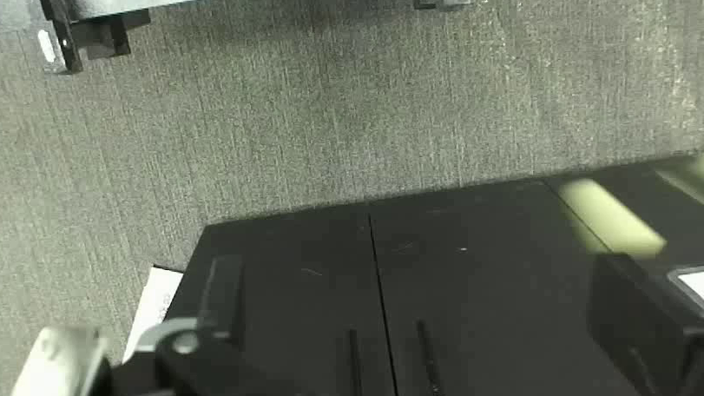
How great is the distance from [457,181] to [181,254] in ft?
1.93

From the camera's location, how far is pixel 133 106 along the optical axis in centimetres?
121.8

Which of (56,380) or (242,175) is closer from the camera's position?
(56,380)

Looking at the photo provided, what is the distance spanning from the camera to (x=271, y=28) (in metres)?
1.17

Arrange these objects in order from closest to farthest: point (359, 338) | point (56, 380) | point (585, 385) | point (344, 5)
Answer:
point (56, 380) < point (585, 385) < point (359, 338) < point (344, 5)

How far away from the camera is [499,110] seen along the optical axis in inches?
48.26

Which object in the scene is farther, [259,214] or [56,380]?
[259,214]

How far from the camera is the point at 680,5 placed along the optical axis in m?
1.18

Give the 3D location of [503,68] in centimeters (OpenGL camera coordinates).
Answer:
(27.6, 23.8, -120.1)

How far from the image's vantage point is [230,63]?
1.19m

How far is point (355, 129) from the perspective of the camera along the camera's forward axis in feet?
4.05

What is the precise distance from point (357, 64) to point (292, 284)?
475 millimetres

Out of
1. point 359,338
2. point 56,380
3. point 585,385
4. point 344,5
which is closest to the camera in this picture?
point 56,380

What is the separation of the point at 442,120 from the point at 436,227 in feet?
0.91

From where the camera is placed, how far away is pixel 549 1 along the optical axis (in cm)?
116.5

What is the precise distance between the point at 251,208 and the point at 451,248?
49.4 cm

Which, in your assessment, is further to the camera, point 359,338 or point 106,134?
point 106,134

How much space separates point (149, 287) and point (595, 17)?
3.337 feet

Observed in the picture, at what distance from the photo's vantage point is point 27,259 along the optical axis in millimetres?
1329

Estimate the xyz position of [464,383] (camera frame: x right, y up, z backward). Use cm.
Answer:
(11.1, -18.4, -63.7)

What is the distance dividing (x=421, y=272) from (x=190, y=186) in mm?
584

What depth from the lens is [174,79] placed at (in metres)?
1.20

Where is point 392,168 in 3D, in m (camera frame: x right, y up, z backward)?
(0.078, 0.057, -1.261)
